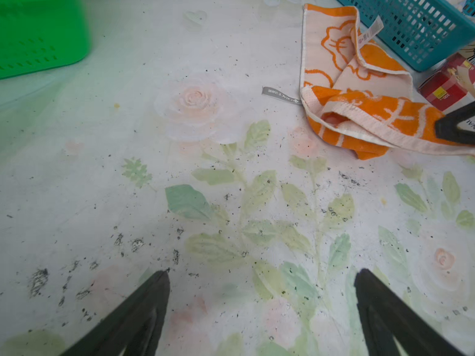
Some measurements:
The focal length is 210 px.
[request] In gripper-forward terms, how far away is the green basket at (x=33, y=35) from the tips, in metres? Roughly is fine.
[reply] About 0.17m.
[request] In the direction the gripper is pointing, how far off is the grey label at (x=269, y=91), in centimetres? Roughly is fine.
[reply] About 25cm.
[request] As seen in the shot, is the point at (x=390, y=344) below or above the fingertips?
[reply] Below.
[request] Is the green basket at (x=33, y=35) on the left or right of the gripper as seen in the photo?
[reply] Left.
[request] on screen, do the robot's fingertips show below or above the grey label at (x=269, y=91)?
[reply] Below.
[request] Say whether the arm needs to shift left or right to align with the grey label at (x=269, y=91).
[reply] Right.
